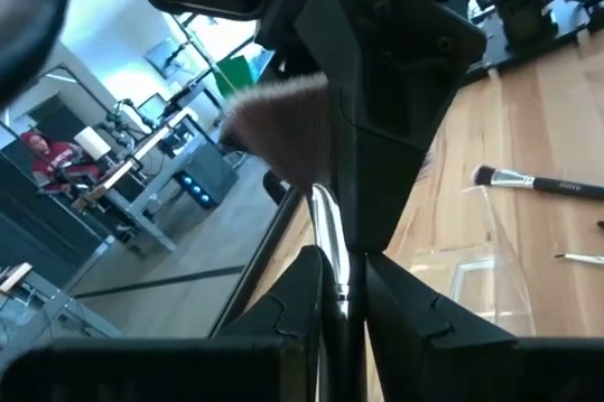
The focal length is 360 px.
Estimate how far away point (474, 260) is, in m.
0.318
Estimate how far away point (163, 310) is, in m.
2.575
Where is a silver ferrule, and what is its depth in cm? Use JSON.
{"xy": [505, 177], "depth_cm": 36.4}
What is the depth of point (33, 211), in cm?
382.7
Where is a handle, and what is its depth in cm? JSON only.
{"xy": [550, 185], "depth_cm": 31.8}
